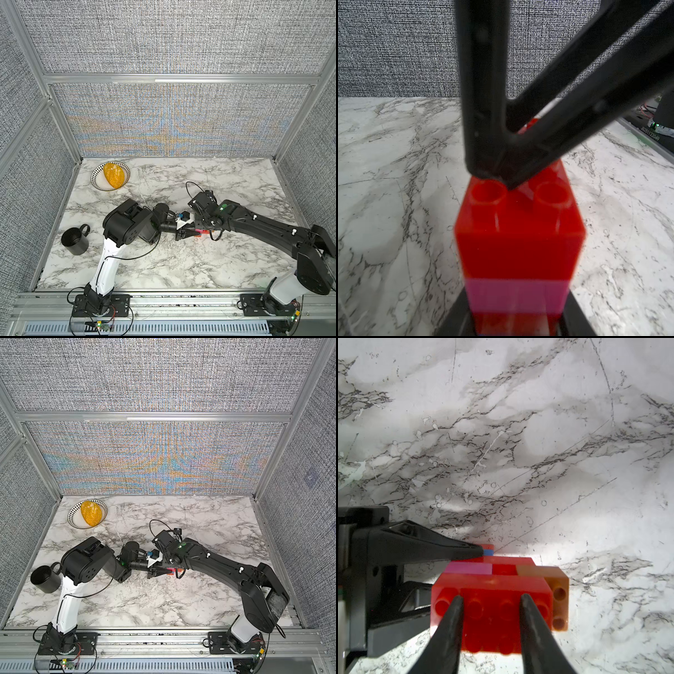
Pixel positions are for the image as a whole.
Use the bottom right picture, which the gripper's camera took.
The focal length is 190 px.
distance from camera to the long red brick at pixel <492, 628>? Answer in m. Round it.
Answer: ~0.09 m
